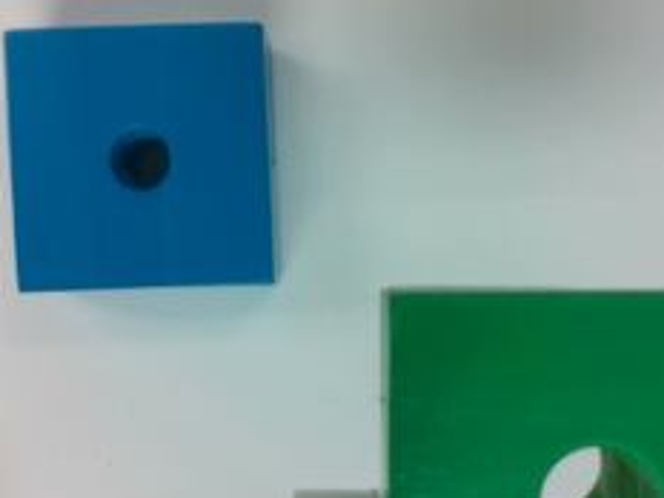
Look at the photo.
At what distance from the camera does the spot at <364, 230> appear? about 26.4 centimeters
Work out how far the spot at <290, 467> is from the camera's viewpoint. about 26.5 centimeters
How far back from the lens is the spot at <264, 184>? about 23.7 centimeters
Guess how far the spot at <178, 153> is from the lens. about 23.7 centimeters
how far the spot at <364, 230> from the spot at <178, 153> about 6.1 centimeters
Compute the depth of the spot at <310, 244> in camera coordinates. about 26.5 centimeters
